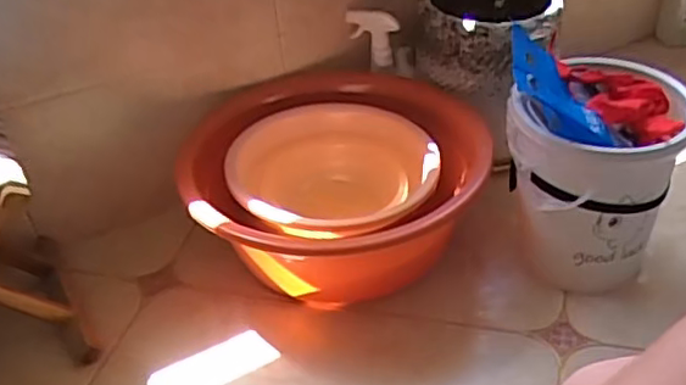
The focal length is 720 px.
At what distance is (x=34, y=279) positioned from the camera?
1.11 metres

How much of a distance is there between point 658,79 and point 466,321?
0.43 m

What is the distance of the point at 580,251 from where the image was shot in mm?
987

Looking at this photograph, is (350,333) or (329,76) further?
(329,76)

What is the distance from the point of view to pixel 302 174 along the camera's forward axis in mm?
1222

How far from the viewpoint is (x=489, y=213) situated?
1193 mm

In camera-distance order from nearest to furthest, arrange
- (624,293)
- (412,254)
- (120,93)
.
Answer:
1. (412,254)
2. (624,293)
3. (120,93)

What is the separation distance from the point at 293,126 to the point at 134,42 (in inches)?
10.33

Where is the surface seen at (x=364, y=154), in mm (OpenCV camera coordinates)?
(40, -63, 1213)

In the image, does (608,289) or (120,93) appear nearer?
(608,289)

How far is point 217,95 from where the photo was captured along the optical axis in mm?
1224

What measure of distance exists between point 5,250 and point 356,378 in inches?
21.15

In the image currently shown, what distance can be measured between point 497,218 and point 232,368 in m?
0.50

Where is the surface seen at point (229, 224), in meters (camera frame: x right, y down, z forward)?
(-0.142, 0.043, 0.952)

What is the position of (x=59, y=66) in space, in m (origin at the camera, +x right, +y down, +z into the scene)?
(-0.396, -0.176, 1.092)

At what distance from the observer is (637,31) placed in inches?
65.35

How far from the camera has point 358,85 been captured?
1212 mm

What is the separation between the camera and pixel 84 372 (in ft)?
3.25

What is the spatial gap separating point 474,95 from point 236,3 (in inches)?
15.65

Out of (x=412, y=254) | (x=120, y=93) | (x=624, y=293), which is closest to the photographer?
(x=412, y=254)

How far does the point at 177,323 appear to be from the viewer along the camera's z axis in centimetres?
107.2

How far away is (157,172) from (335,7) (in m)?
0.41

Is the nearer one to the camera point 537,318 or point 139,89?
point 537,318
